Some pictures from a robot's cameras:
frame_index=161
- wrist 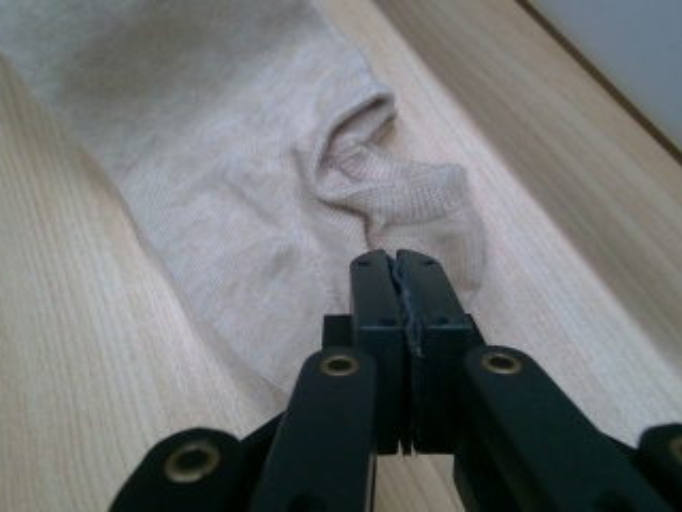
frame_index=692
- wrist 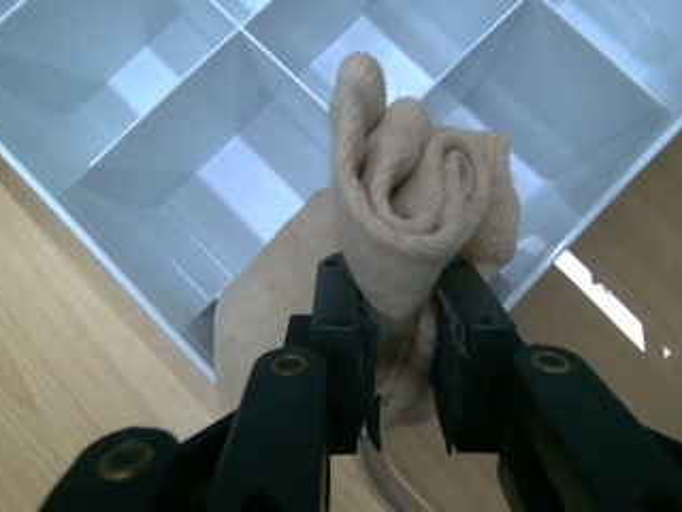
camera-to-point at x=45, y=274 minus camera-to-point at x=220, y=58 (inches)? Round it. 2 inches.
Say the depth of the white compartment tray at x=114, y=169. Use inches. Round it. Maybe 6 inches.
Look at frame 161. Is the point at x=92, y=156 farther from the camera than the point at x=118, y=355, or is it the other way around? The point at x=92, y=156 lies farther out.
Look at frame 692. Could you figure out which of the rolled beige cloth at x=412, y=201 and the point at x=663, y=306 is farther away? The point at x=663, y=306 is farther.
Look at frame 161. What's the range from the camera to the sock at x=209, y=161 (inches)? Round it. The camera is 6 inches from the sock at x=209, y=161.
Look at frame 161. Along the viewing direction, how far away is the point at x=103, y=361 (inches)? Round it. Estimated at 5 inches.
